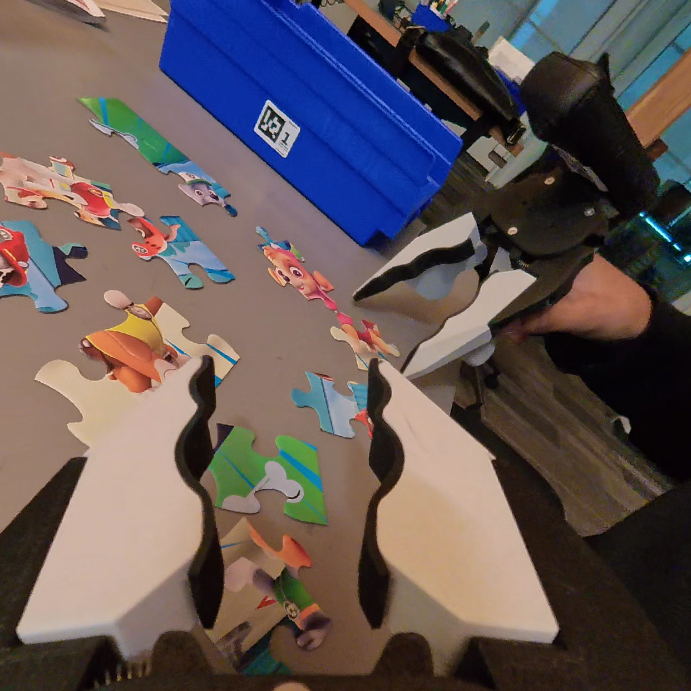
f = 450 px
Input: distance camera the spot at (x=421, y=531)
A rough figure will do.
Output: ~7 cm
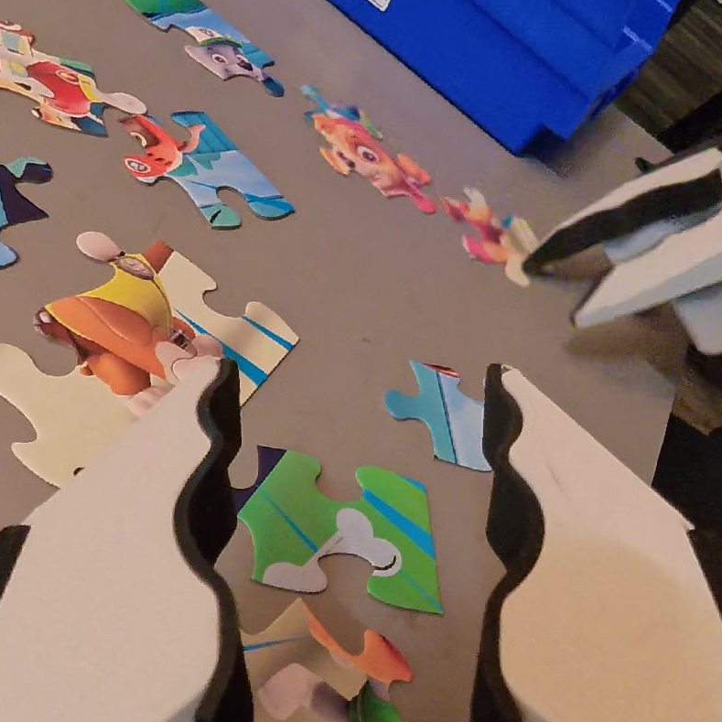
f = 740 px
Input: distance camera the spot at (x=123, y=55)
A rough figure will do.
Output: ~32 cm
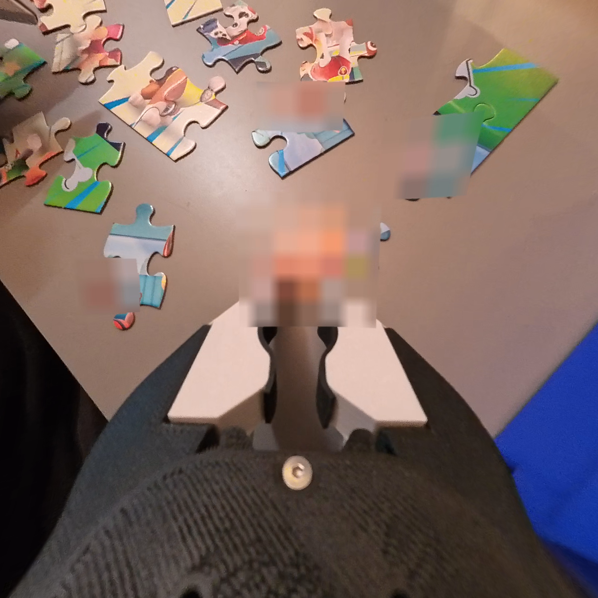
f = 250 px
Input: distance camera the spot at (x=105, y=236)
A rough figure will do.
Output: ~17 cm
